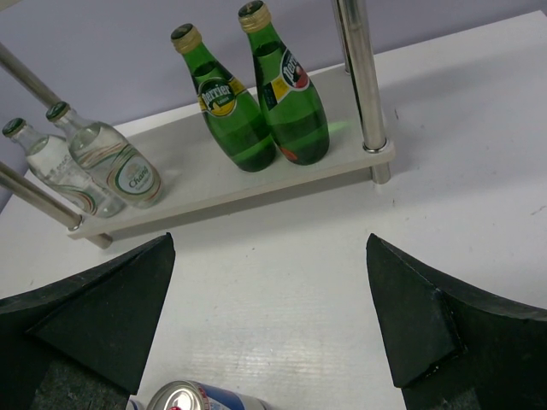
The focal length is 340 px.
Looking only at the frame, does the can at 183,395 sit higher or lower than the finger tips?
lower

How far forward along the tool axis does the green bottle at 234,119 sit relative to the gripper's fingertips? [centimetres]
23.2

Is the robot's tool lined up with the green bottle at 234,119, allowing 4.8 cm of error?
no

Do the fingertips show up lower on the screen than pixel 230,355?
no

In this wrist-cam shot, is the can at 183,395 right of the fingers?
no

